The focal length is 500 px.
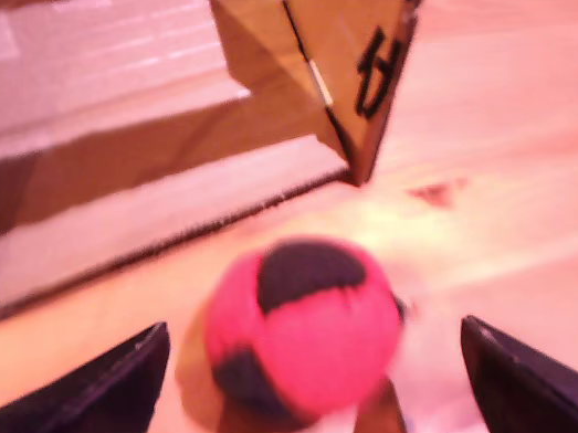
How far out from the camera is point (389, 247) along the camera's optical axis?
192 millimetres

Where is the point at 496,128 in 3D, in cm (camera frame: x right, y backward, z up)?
(9.9, -23.8, 4.2)

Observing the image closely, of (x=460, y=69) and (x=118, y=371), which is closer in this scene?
(x=118, y=371)

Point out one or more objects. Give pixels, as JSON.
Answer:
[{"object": "footbag", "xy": [302, 325]}]

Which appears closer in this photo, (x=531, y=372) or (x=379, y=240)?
(x=531, y=372)

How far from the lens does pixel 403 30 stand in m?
0.147

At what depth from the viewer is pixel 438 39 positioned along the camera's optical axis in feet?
0.917

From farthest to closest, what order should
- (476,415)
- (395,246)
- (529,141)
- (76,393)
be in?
(529,141), (395,246), (476,415), (76,393)

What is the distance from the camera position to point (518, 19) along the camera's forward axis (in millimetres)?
297

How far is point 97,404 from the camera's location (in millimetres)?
93

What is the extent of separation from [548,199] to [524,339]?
0.070 m

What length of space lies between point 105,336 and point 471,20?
26.1 centimetres

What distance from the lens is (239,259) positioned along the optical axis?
0.595ft

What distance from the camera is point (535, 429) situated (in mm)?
92

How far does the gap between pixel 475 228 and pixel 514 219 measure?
0.018 m

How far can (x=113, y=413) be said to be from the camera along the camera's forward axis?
99 mm

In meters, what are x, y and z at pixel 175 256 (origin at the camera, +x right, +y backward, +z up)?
(-0.041, -0.181, -0.015)
